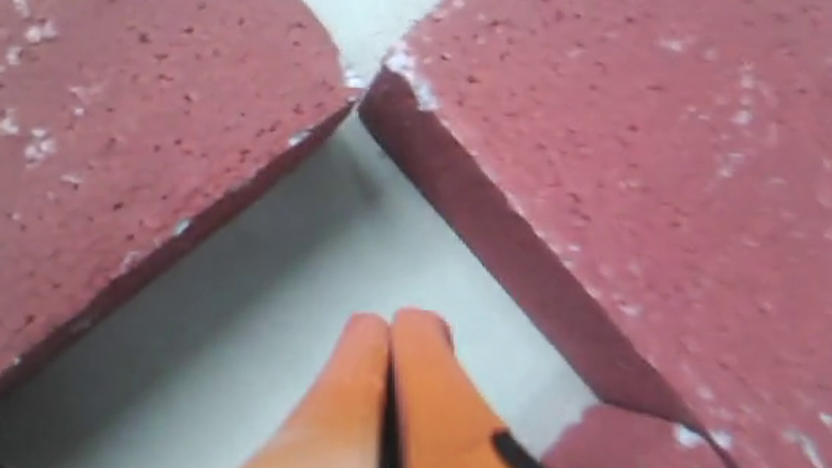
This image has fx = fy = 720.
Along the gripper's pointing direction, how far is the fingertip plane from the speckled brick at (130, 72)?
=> 31 mm
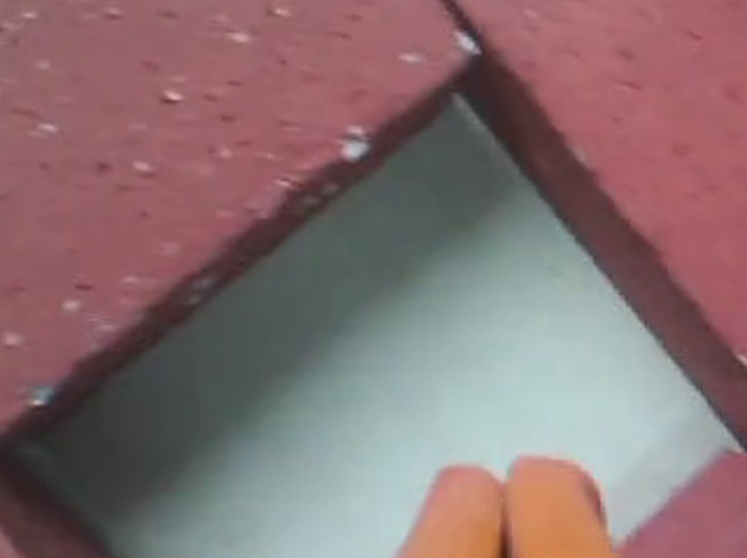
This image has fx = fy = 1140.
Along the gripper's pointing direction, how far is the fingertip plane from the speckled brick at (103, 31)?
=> 112 mm
